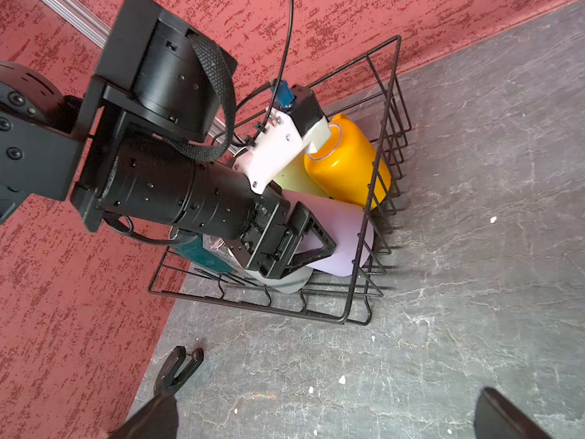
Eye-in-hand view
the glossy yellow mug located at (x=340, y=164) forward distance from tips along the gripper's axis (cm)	28.7
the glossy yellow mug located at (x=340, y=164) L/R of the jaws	right
